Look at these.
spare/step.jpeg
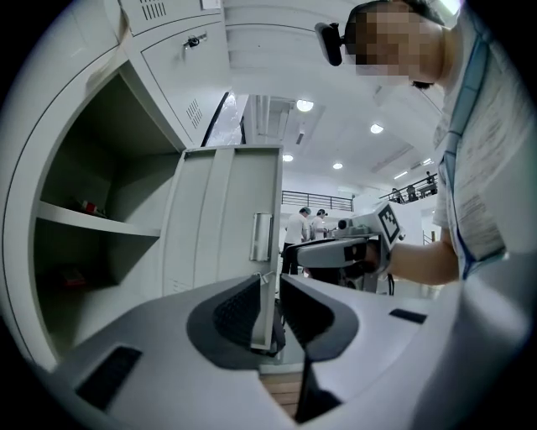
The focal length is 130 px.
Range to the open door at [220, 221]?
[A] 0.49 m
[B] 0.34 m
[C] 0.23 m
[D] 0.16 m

C

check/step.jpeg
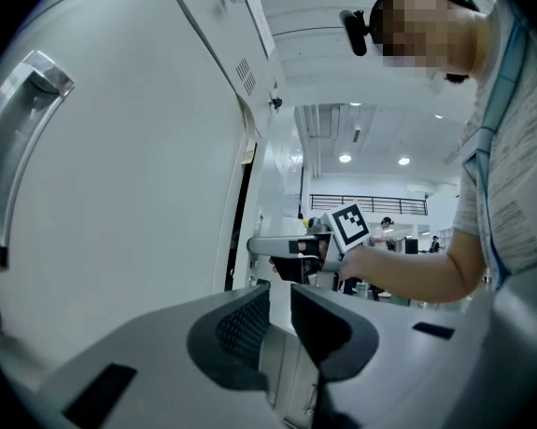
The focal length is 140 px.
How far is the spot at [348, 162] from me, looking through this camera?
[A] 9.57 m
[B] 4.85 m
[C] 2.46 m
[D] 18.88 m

B

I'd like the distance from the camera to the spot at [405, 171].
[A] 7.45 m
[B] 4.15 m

B

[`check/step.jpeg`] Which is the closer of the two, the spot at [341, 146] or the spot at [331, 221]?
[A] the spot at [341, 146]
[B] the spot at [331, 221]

B

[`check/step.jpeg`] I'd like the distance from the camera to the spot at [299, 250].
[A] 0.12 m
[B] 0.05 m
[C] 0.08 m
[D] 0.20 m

D

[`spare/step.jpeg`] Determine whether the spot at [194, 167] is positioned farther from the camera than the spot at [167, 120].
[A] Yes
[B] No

A

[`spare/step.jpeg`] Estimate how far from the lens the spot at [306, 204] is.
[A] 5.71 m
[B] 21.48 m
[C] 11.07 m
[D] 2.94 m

A

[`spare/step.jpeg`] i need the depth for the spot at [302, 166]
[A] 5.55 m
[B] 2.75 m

A

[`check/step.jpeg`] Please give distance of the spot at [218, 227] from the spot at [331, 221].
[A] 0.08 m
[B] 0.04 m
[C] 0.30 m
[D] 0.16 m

D

